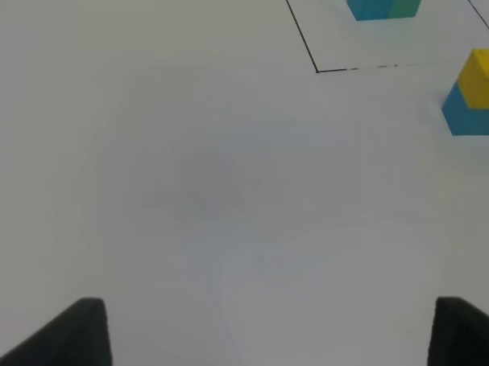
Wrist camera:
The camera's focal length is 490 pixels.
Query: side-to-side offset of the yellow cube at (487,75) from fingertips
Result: Right 202 mm
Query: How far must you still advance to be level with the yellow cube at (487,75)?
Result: 348 mm
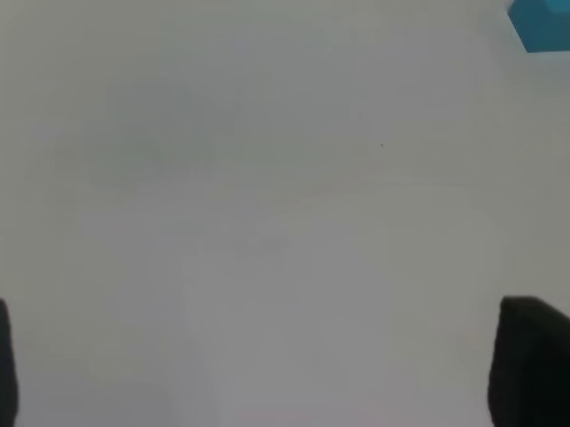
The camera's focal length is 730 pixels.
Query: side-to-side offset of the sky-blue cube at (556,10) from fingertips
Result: Right 204 mm
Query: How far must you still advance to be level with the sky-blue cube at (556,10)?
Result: 371 mm
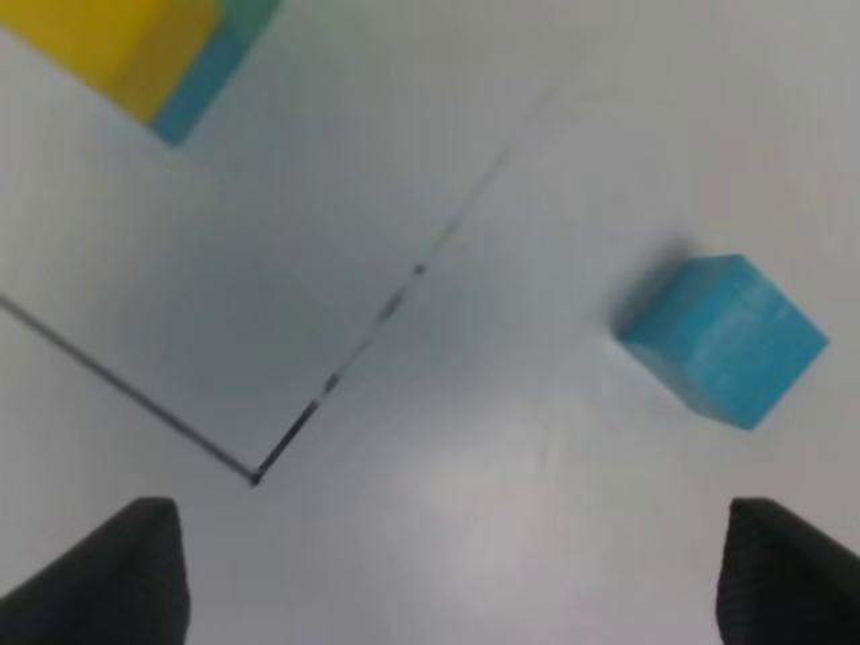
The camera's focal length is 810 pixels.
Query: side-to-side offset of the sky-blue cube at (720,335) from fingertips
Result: Right 87 mm
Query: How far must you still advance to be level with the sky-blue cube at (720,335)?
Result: 134 mm
